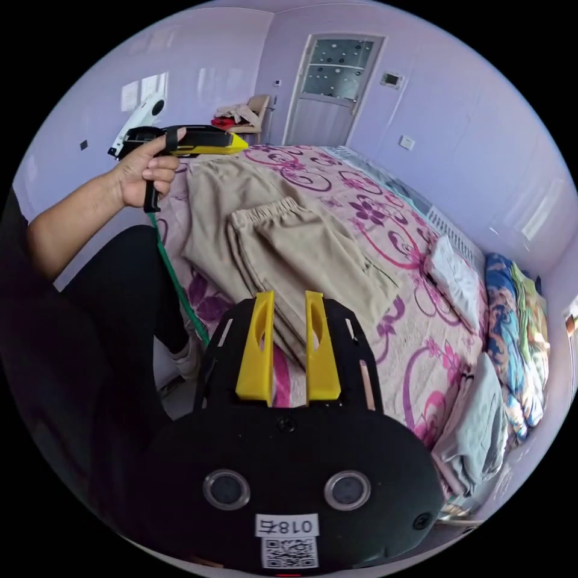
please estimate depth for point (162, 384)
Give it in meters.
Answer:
about 0.559 meters
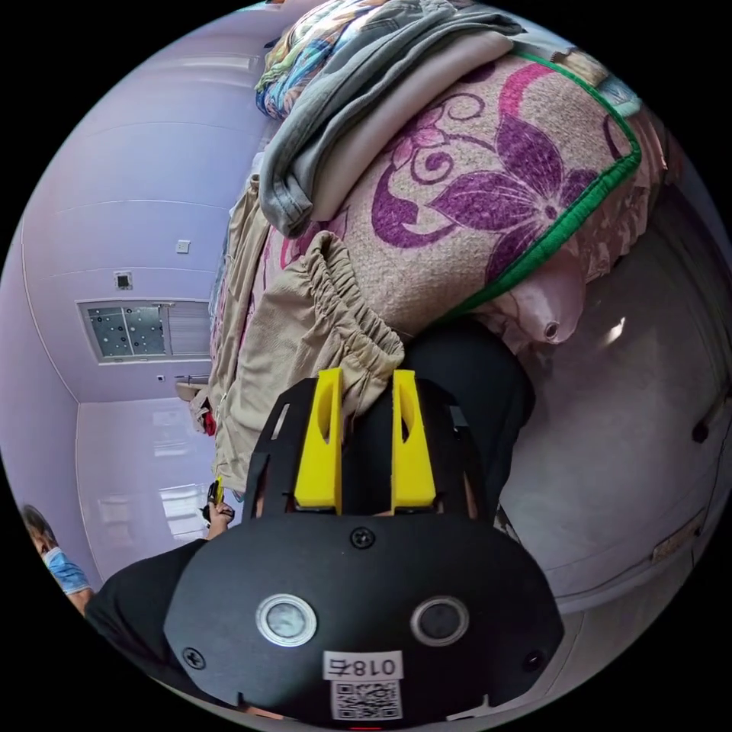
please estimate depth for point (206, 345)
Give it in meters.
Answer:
about 2.055 meters
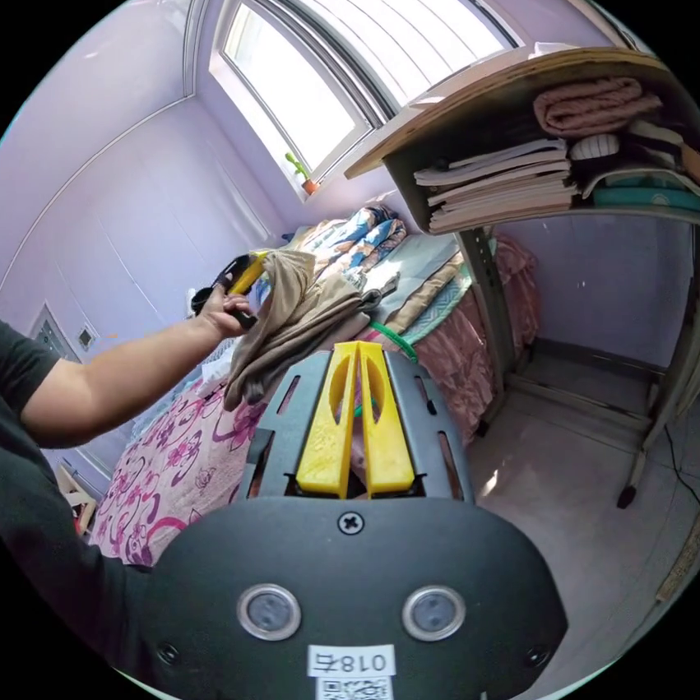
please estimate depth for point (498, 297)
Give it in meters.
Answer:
about 0.617 meters
